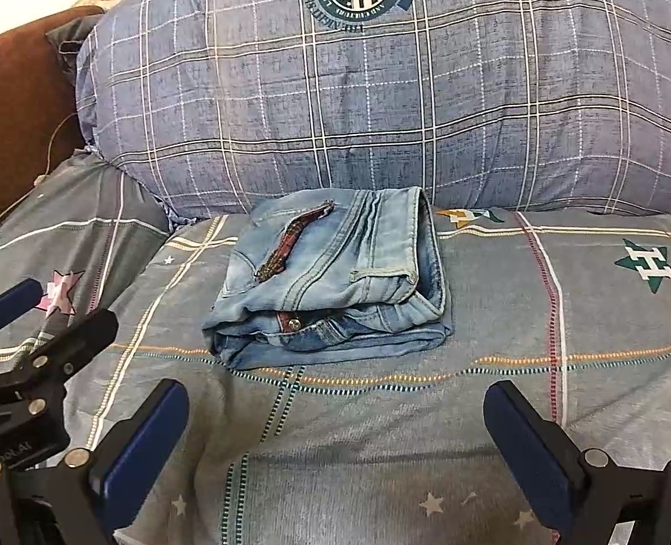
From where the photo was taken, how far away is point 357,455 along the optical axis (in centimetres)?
23.3

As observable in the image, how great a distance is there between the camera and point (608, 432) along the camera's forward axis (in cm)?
18.7

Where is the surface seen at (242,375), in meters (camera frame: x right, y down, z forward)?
(-0.084, 0.094, 0.308)

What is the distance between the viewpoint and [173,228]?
587 mm

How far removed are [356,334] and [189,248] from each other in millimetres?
345

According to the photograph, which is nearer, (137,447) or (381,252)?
(137,447)

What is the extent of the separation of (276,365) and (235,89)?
0.404 metres

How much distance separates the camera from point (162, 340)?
365mm

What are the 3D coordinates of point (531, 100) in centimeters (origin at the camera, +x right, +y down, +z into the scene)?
(26.6, -23.2, 38.7)

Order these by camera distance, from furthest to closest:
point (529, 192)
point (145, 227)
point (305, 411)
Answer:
point (145, 227), point (529, 192), point (305, 411)

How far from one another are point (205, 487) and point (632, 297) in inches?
17.02

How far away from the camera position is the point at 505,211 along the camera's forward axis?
18.04 inches

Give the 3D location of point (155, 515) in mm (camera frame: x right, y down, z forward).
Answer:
(-142, 194, 208)

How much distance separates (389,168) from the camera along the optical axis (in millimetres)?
479

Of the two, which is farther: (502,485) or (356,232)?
(356,232)

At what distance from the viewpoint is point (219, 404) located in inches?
11.35

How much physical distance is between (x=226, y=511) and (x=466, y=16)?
1.965 feet

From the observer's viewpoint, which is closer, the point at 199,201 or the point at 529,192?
the point at 529,192

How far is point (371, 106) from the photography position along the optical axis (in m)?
0.445

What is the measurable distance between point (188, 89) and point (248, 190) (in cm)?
19.9

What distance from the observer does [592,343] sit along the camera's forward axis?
0.251 metres

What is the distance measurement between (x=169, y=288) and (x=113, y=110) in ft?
1.241

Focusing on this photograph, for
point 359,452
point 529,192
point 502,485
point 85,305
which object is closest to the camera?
point 502,485
